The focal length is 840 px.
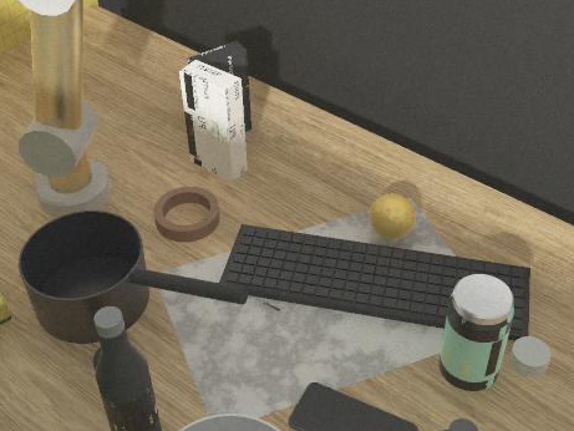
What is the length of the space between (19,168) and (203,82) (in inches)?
15.07

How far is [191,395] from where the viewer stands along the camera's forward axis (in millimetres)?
1089

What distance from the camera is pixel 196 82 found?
1.291m

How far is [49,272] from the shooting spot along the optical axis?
4.037 feet

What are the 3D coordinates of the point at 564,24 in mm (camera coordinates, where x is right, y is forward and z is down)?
(402, 1213, -277)

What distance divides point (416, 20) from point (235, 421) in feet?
2.463

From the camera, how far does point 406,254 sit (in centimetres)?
123.9

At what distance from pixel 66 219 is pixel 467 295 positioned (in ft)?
1.892

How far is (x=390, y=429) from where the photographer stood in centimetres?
104.0

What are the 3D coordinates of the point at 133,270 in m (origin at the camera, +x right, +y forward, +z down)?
(-0.206, 1.120, 0.074)

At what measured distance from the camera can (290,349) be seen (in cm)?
113.9

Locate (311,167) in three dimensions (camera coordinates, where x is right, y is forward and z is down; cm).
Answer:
(4.2, 141.2, -8.1)

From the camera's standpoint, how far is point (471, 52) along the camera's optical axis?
134.9 centimetres

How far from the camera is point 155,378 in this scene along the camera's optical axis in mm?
1110

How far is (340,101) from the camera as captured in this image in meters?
1.614
